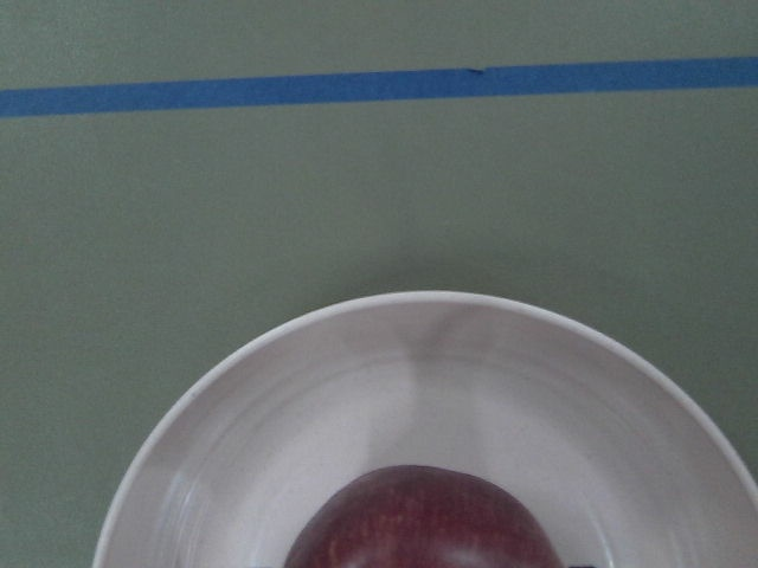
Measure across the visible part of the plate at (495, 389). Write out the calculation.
Real size ≈ 16.0 cm
Opposite edges: (155, 429), (717, 429)
Apparent size = 717 - 155 = 562 px
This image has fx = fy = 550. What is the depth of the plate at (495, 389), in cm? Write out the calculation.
Depth = focal length · real size / apparent size = 550 · 16.0 / 562 = 15.7 cm
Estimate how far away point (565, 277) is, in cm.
18.1
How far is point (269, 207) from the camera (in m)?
0.19
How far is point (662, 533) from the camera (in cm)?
16.5
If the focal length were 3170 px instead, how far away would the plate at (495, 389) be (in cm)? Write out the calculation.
Depth = focal length · real size / apparent size = 3170 · 16.0 / 562 = 90.2 cm
